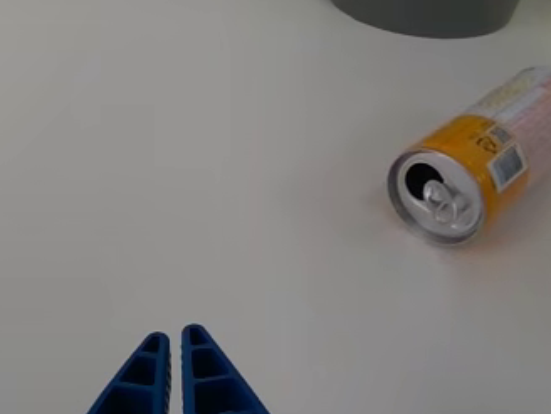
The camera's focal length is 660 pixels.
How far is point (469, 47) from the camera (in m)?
0.508
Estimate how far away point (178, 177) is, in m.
0.375
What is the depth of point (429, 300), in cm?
30.2
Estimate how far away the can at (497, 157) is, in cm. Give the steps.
Actual size ≈ 4.9 cm
Endpoints: (466, 112), (522, 194)
Apparent size = √((522 - 466)² + (194 - 112)²) = 99 px
Distance from the camera = focal length · actual size / apparent size = 660 · 4.9 / 99 = 32.7 cm
